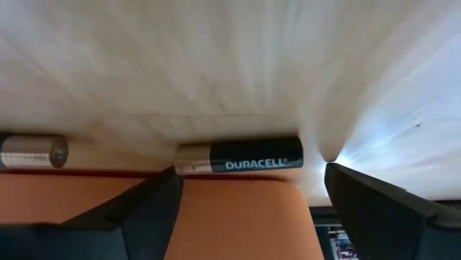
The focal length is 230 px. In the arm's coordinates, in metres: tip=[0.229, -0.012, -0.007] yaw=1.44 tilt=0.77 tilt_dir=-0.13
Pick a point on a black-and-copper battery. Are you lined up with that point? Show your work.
Black-and-copper battery: pixel (241, 165)
Spot straight below the gripper: (253, 164)
Offset right in the picture ≈ -0.007 m
Offset up in the picture ≈ 0.023 m
Picture right, in the arm's axes = (cos(yaw), sin(yaw)) = (cos(1.44), sin(1.44)) = (0.130, 0.991)
Picture up, in the arm's axes = (-sin(yaw), cos(yaw)) = (-0.991, 0.130)
Move = offset right × picture right + offset up × picture up = -0.007 × (0.130, 0.991) + 0.023 × (-0.991, 0.130) = (-0.024, -0.004) m
Goal = tip + move = (0.229, -0.012) + (-0.024, -0.004) = (0.205, -0.016) m
Distance to move = √((-0.024)² + (-0.004)²) = 0.024 m
Lined up (within 0.02 m)? 0.024 ≥ 0.02, so no
